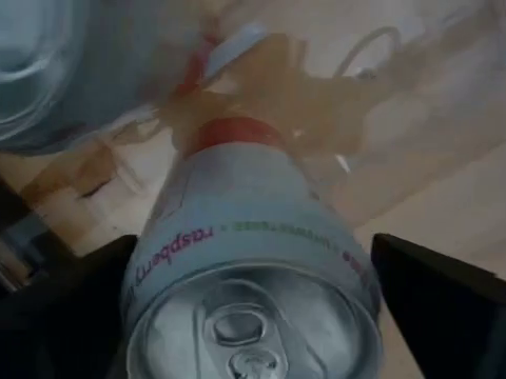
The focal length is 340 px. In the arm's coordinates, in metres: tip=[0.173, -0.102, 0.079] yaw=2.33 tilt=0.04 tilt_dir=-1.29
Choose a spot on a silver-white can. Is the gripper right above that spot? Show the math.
Silver-white can: pixel (249, 253)
Going straight down, the gripper lands at: (252, 252)
Gap right in the image ≈ -0.003 m
Gap up in the image ≈ 0.019 m
Image right, in the arm's axes = (cos(yaw), sin(yaw)) = (cos(2.33), sin(2.33)) = (-0.688, 0.725)
Image up, in the arm's axes = (-sin(yaw), cos(yaw)) = (-0.725, -0.688)
Move = gap right · image right + gap up · image up = -0.003 · (-0.688, 0.725) + 0.019 · (-0.725, -0.688) = (-0.012, -0.015) m
Target = tip + move = (0.173, -0.102) + (-0.012, -0.015) = (0.161, -0.117) m
Length of the move = √((-0.012)² + (-0.015)²) = 0.019 m
Lined up (within 0.02 m)? 0.019 < 0.02, so yes
